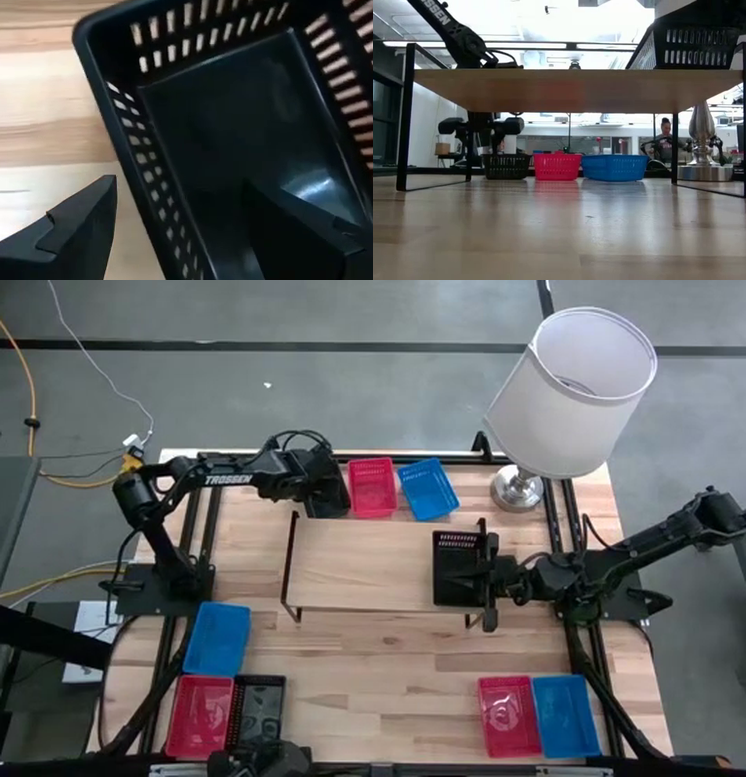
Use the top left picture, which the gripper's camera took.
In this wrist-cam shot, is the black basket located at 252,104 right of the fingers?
yes

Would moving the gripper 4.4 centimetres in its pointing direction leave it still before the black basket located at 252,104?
yes

